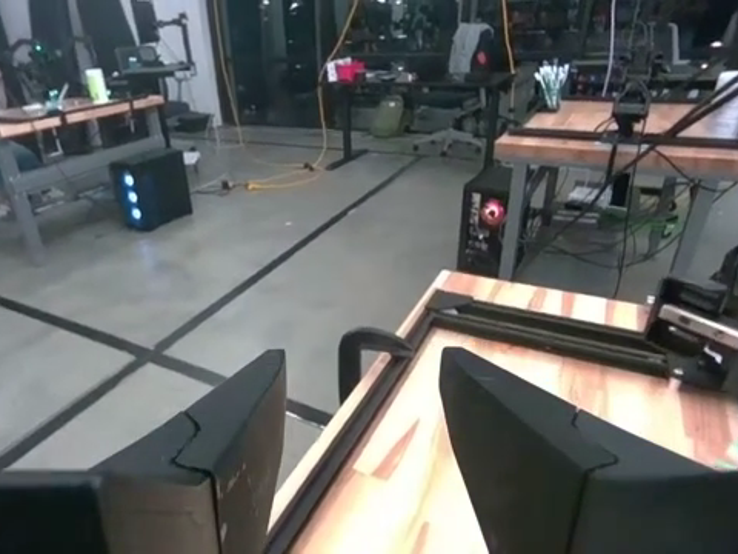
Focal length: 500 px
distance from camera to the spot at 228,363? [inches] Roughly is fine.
Roughly 82 inches.
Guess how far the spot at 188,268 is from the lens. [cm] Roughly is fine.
Roughly 292 centimeters.
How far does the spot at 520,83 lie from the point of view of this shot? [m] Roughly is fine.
Roughly 3.94 meters.
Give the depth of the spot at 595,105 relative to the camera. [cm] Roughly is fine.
Roughly 224 centimeters.
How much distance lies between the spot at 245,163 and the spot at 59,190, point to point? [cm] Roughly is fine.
Roughly 182 centimeters.
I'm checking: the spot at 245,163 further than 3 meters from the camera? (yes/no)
Yes.
